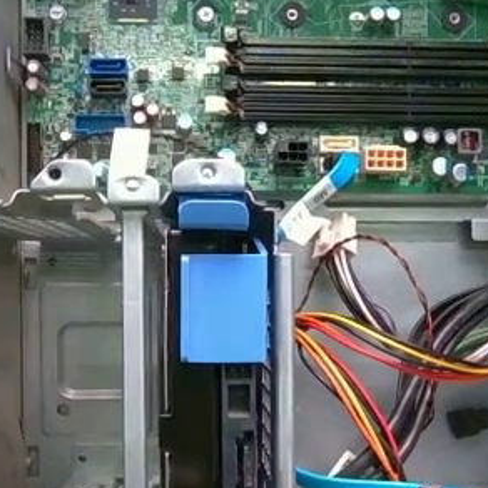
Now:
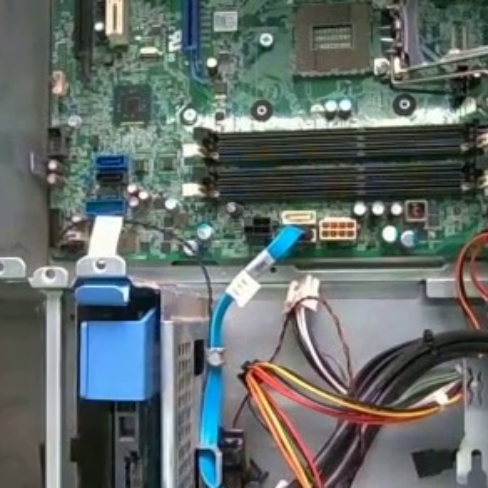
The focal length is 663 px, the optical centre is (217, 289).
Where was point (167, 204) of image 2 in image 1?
[181, 123]
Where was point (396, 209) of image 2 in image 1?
[451, 138]
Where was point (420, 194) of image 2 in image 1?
[472, 122]
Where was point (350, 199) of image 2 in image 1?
[393, 125]
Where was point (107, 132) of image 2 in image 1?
[101, 30]
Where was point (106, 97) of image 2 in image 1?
out of view
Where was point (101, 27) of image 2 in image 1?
out of view
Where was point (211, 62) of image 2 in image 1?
out of view
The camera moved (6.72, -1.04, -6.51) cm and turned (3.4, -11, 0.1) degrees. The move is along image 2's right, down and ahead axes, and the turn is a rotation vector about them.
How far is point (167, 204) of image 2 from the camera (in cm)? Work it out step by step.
Same point in image 1: (181, 123)
Lens distortion: small
Corrected for the turn = (181, 123) rotated by (-3.4, 11, -0.1) degrees = (308, 163)
Shift in x = 308 - 167 = 141 px
Pixels from centre = 308 - 217 = 91 px
Depth = (focal length * move right - pixels from centre * move ahead) / shift = (663 * 6.72 - 91 * (-6.51)) / 141 = (4455.36 - (-592.41)) / 141 = 5047.77 / 141 = 35.8 cm
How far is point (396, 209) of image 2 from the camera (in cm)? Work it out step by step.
Same point in image 1: (451, 138)
Lens distortion: small
Corrected for the turn = (451, 138) rotated by (-3.4, 11, -0.1) degrees = (602, 166)
Shift in x = 602 - 396 = 206 px
Pixels from centre = 602 - 217 = 385 px
Depth = (focal length * move right - pixels from centre * move ahead) / shift = (663 * 6.72 - 385 * (-6.51)) / 206 = (4455.36 - (-2506.35)) / 206 = 6961.71 / 206 = 33.8 cm
